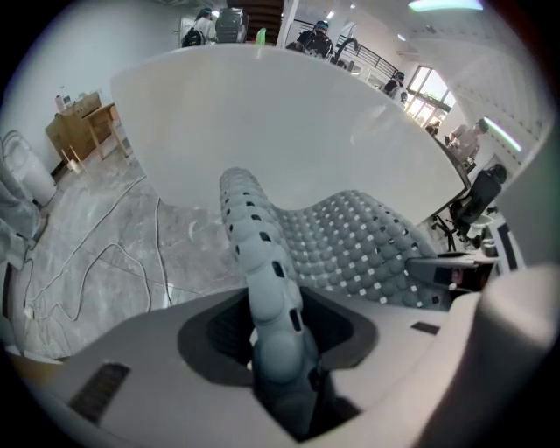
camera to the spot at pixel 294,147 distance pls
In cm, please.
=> 32.9 centimetres.
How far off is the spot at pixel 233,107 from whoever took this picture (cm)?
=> 23.8 centimetres.
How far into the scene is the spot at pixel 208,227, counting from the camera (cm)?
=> 53.2 centimetres.
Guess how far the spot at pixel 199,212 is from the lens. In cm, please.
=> 55.4 centimetres.
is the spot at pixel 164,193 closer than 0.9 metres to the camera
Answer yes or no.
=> Yes.
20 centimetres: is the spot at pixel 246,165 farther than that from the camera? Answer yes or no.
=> Yes.
